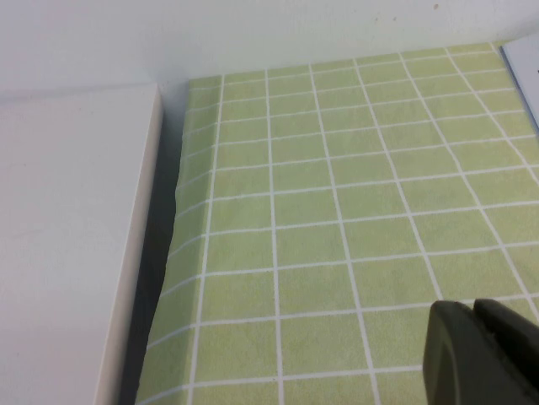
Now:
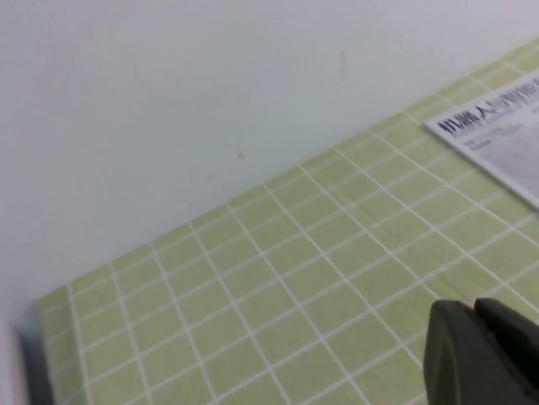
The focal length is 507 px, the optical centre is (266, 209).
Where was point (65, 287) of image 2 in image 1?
[219, 76]
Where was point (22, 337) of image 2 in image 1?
[164, 109]
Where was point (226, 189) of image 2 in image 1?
[401, 36]
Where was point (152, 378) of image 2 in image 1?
[277, 158]
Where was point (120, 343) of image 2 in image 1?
[255, 127]
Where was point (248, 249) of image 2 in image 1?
[406, 93]
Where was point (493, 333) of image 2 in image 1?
on the gripper
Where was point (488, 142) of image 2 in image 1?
out of view
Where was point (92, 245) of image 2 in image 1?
[256, 43]
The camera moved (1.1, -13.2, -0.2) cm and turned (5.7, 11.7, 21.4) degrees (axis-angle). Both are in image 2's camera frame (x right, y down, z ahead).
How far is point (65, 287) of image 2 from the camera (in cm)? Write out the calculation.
In image 1: (219, 76)
Lens distortion: small
Without the rotation = (219, 76) rotated by (-5.7, -11.7, -21.4) degrees = (77, 169)
Shift in y = 169 - 287 = -118 px
Pixels from centre = 169 - 209 = -40 px
Depth = (focal length · move down - pixels from centre · move ahead) / shift = (507 · (-13.2) - (-40) · (-0.2)) / (-118) = (-6692.4 - 8) / (-118) = -6700.4 / (-118) = 56.8 cm
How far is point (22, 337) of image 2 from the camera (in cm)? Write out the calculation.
In image 1: (164, 109)
Lens distortion: small
Without the rotation = (164, 109) rotated by (-5.7, -11.7, -21.4) degrees = (32, 221)
Shift in y = 221 - 337 = -116 px
Pixels from centre = 221 - 209 = 12 px
Depth = (focal length · move down - pixels from centre · move ahead) / shift = (507 · (-13.2) - 12 · (-0.2)) / (-116) = (-6692.4 - (-2.4)) / (-116) = -6690 / (-116) = 57.7 cm
